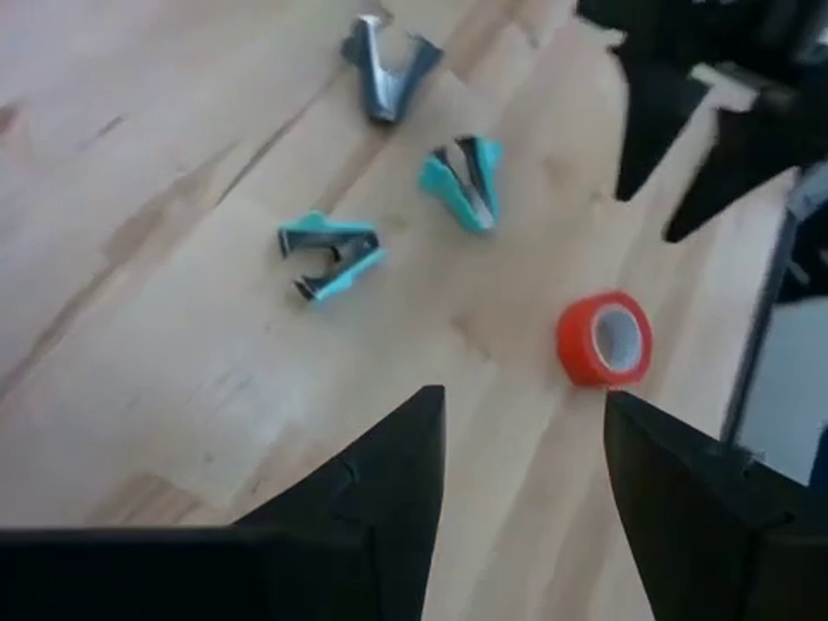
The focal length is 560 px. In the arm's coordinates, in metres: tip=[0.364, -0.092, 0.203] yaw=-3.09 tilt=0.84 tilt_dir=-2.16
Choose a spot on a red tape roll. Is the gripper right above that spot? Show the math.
Red tape roll: at (602, 333)
Spot straight below the gripper: (269, 454)
Error right in the image ≈ 0.209 m
Error up in the image ≈ 0.085 m
Image right, in the arm's axes = (cos(yaw), sin(yaw)) = (cos(-3.09), sin(-3.09)) = (-0.999, -0.052)
Image up, in the arm's axes = (-sin(yaw), cos(yaw)) = (0.052, -0.999)
Move = error right × image right + error up × image up = 0.209 × (-0.999, -0.052) + 0.085 × (0.052, -0.999) = (-0.204, -0.096) m
New position = tip + move = (0.364, -0.092) + (-0.204, -0.096) = (0.160, -0.188) m
Distance to move = √((-0.204)² + (-0.096)²) = 0.225 m
Lined up (within 0.02 m)? 0.225 ≥ 0.02, so no
